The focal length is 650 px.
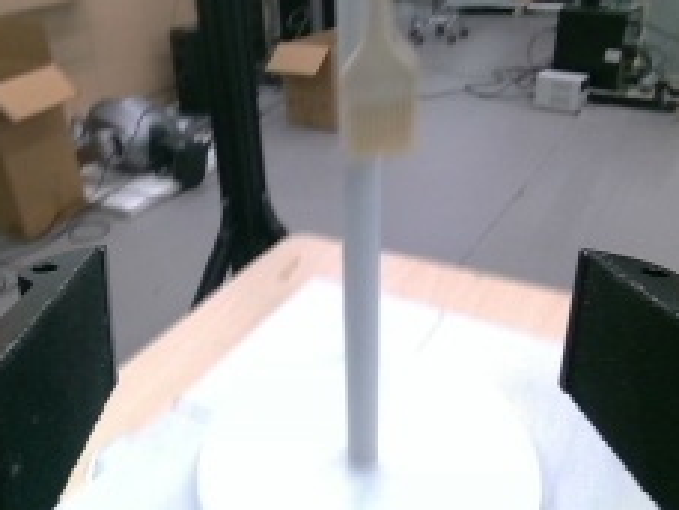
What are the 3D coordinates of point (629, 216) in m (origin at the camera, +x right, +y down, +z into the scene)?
(0.876, -0.118, 2.051)

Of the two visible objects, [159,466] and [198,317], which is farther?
[198,317]

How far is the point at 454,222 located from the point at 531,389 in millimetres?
1632

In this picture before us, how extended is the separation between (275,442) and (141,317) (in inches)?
51.98

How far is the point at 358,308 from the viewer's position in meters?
0.340

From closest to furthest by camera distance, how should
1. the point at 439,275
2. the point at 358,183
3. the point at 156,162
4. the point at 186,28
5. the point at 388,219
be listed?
the point at 358,183, the point at 439,275, the point at 388,219, the point at 156,162, the point at 186,28

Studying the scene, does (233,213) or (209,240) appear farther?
(209,240)

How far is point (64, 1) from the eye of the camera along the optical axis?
2.551m

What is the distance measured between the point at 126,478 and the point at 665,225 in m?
1.939

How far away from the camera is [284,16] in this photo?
3602 millimetres

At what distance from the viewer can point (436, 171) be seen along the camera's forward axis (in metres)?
2.428

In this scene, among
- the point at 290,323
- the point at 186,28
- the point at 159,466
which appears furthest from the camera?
the point at 186,28

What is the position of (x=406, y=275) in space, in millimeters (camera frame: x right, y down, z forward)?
(63, 20, 633)

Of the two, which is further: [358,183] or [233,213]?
[233,213]

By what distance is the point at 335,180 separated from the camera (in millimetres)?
2394

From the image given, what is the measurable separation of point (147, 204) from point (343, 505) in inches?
77.32

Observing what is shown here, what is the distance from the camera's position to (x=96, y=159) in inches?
91.67

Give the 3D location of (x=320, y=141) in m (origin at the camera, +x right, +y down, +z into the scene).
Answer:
(-0.087, -0.480, 2.752)

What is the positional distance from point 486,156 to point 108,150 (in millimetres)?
1415

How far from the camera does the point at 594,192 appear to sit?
221.4 cm

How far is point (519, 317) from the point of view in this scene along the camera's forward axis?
1.868 feet

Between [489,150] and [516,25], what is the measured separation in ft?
7.860

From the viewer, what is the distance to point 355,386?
373mm
